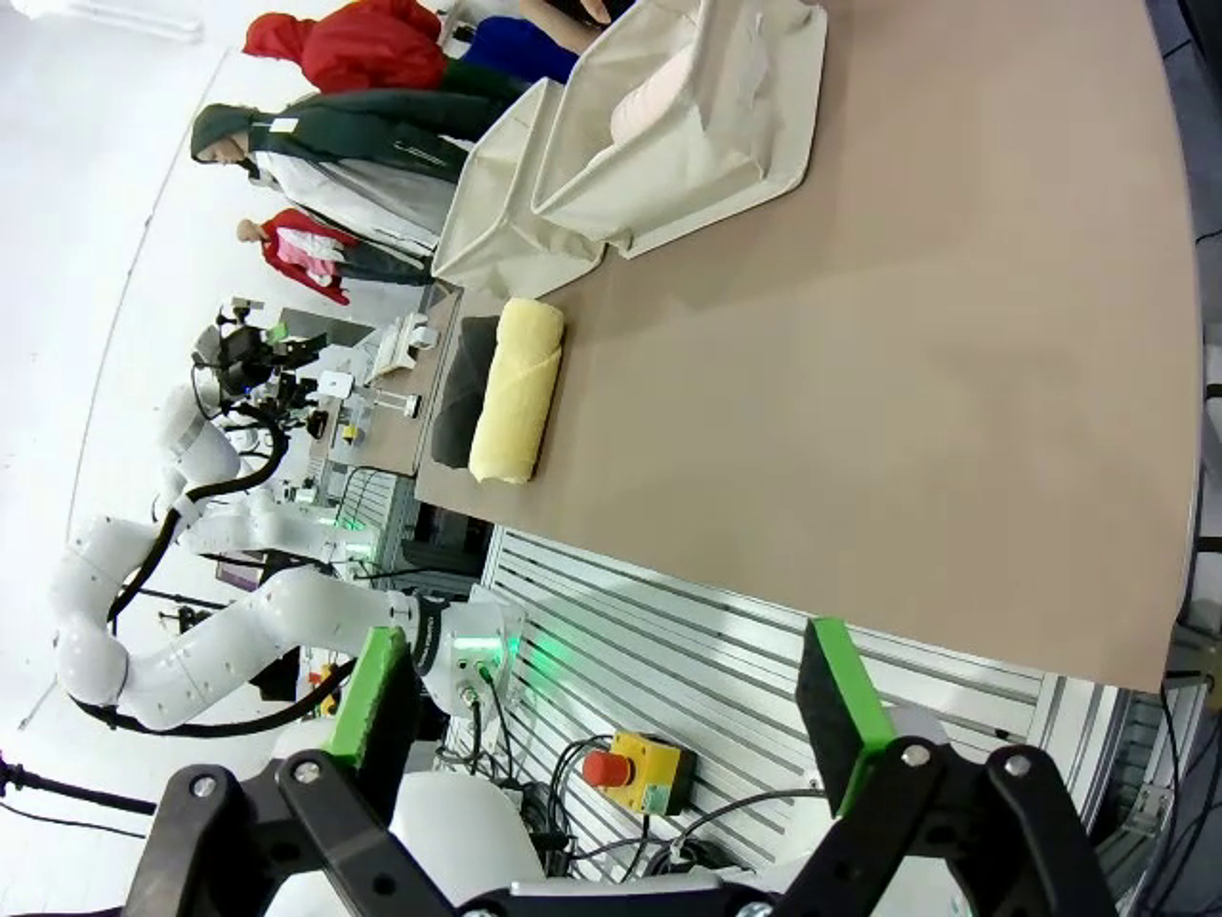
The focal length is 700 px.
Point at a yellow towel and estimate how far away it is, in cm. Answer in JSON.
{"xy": [524, 371], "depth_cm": 78.7}
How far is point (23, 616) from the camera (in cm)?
337.7
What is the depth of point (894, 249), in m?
0.421
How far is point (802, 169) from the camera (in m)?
0.503
